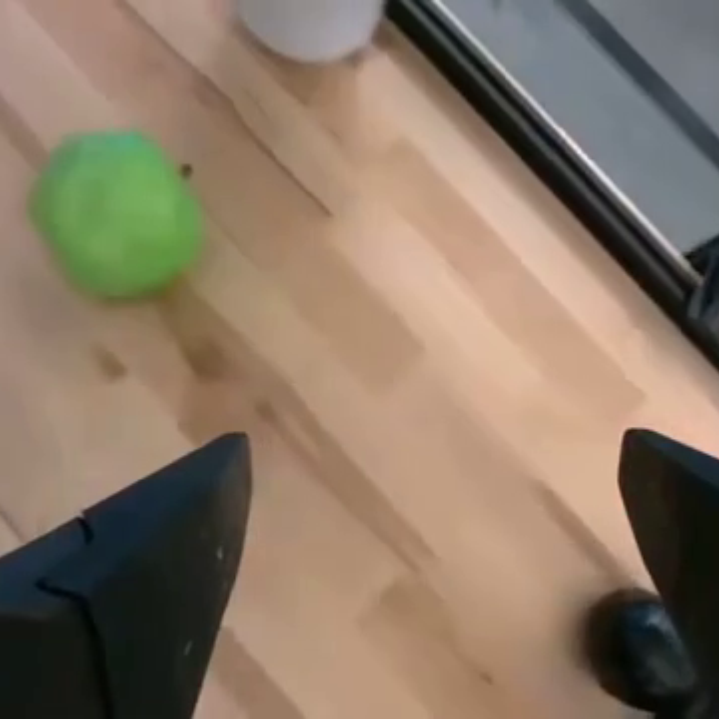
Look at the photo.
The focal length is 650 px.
- Tell me whether the jaws would still fall short of the green ball once pushed 7.9 centimeters along their axis.
(A) Yes
(B) No
- A
- Which way and how far, horizontally and vertically, to line the fingers up with the green ball?
(A) left 13.2 centimeters and up 1.6 centimeters
(B) right 13.2 centimeters and up 1.6 centimeters
- A
